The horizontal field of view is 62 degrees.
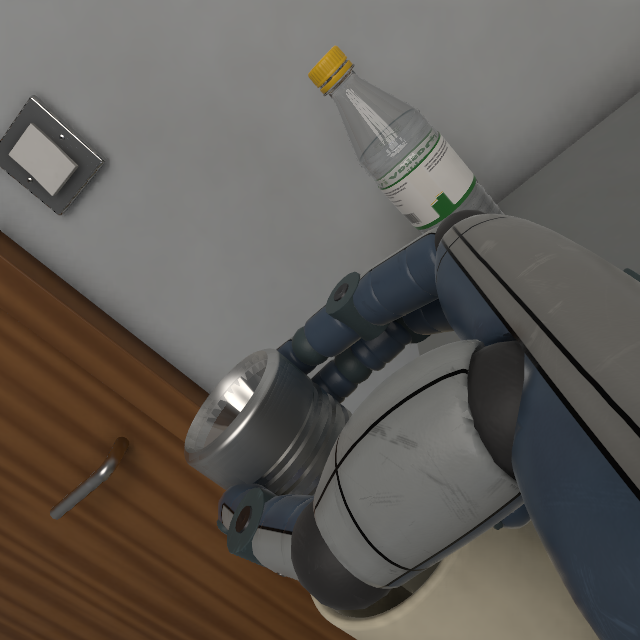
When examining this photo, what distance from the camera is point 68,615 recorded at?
0.910 m

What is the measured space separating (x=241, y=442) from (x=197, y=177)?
45.0cm

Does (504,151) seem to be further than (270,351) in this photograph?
Yes

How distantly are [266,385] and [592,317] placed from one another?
96mm

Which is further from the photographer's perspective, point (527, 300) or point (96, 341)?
point (96, 341)

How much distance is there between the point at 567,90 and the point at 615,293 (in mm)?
496

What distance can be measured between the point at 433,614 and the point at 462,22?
47.3 centimetres

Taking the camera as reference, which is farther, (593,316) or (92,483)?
(92,483)

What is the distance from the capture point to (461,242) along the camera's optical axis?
11.2 cm

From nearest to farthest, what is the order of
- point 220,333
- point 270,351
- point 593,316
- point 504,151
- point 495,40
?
point 593,316 → point 270,351 → point 495,40 → point 504,151 → point 220,333

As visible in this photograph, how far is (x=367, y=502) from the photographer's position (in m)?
0.088

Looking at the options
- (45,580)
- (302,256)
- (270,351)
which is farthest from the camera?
(45,580)

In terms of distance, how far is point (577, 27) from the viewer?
0.463 m

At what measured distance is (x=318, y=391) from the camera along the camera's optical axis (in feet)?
0.559

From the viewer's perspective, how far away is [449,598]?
0.162 metres

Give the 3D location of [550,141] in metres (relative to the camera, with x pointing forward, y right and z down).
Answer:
(0.512, 0.222, -0.172)

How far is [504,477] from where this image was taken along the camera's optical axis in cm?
7.9

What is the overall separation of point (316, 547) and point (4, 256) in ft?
1.925

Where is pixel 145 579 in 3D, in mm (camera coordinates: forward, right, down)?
(848, -279, 415)

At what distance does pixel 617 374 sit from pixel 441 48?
488 mm

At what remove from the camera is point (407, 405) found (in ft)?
0.279

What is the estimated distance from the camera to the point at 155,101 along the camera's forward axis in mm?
511

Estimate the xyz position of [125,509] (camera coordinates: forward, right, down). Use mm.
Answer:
(768, -282, 274)
